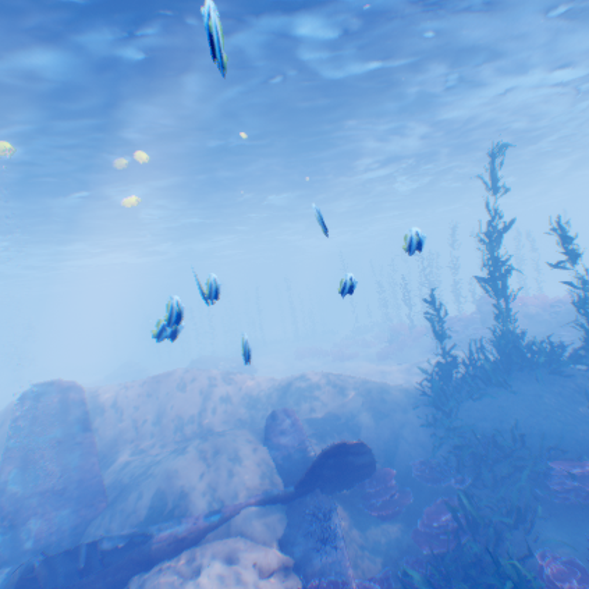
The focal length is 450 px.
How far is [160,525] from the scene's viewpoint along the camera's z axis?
9.95 meters

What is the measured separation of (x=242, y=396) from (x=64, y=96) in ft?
36.8

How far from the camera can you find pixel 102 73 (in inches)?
534

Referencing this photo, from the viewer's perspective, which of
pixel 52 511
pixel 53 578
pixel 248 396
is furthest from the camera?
pixel 248 396

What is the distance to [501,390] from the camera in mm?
11664

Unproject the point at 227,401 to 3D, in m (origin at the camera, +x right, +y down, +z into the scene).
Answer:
(-2.20, 3.68, 15.81)

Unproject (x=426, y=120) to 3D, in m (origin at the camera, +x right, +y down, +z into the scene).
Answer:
(6.55, -8.54, 21.04)

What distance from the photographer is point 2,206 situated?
26.2m

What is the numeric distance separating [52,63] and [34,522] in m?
11.8

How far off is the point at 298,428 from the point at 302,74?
11414 mm

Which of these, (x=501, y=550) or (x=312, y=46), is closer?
(x=501, y=550)

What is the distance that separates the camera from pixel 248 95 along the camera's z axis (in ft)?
52.8

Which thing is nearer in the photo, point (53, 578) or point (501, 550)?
point (501, 550)

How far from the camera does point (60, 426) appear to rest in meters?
13.8

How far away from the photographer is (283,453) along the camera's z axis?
11.4m

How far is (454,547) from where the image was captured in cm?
937

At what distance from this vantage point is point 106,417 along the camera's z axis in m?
16.1

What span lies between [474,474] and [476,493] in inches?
17.9

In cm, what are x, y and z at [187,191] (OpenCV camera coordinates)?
(-646, -642, 2837)

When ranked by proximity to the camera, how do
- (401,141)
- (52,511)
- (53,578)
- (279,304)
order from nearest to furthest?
(53,578) → (52,511) → (401,141) → (279,304)

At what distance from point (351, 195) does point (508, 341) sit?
2664cm

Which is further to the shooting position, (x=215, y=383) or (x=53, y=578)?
(x=215, y=383)

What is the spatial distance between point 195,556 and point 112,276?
7136 centimetres
